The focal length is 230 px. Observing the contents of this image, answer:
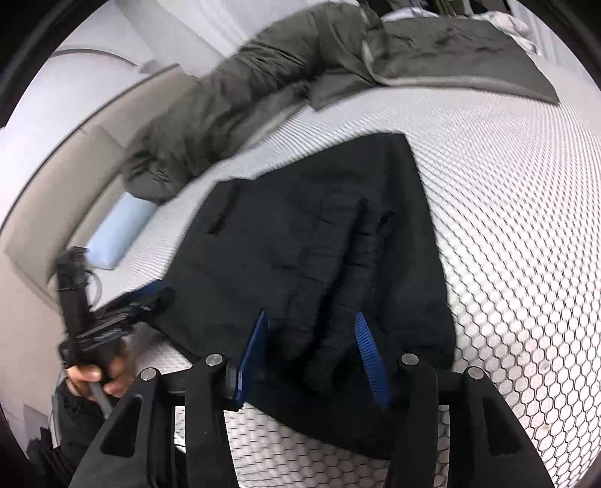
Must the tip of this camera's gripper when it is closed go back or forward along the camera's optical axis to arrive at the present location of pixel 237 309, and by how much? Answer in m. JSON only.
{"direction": "forward", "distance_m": 0.050}

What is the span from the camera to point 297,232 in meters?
0.19

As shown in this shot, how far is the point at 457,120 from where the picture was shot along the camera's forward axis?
21.8 centimetres

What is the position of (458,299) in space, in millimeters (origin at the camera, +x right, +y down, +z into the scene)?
(91, 26, 116)

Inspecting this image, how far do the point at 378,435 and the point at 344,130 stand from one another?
1.260ft

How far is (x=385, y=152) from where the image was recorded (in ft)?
0.66

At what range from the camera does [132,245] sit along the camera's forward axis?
2.167 ft

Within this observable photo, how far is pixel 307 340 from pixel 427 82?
49.1 centimetres

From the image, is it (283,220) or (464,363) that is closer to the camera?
(464,363)

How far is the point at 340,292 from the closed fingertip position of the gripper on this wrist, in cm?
2.7

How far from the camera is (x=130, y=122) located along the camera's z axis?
2.905ft

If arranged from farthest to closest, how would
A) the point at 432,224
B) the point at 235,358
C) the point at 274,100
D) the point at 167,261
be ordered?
1. the point at 274,100
2. the point at 167,261
3. the point at 432,224
4. the point at 235,358

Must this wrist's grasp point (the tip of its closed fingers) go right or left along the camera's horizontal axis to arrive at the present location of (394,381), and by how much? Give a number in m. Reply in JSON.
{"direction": "right", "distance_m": 0.026}

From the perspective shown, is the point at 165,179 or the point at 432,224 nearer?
the point at 432,224

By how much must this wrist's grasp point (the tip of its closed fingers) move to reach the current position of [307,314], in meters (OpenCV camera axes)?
(-0.001, -0.002, 0.005)

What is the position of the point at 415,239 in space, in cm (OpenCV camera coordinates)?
(7.3, -1.1, 14.4)

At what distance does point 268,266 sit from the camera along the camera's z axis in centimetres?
18.5

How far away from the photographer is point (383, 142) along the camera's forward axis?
0.21 metres

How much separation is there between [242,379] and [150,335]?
0.27 m

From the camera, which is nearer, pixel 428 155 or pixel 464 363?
pixel 464 363

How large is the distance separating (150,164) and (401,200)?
2.841 feet

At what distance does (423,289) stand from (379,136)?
174 millimetres

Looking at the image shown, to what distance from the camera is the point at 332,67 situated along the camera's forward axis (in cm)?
46.9

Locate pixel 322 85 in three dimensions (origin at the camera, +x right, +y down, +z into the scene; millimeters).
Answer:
(41, -444, 485)

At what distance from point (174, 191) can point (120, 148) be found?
68.1 cm

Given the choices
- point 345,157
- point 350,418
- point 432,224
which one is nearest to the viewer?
point 350,418

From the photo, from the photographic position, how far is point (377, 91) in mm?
403
